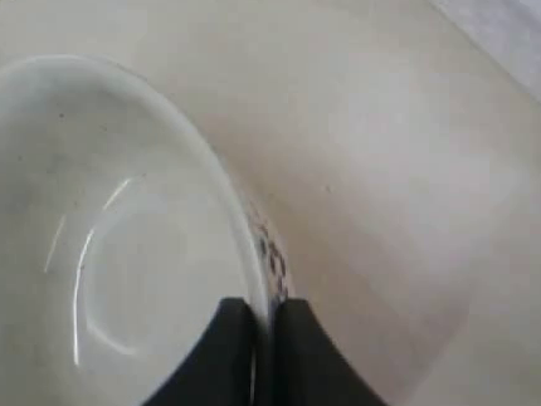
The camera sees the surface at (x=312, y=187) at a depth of 0.19 meters.
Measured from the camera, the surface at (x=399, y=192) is 0.18 meters away.
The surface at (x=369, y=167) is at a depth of 0.18 meters.
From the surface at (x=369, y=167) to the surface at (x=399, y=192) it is 0.01 meters.
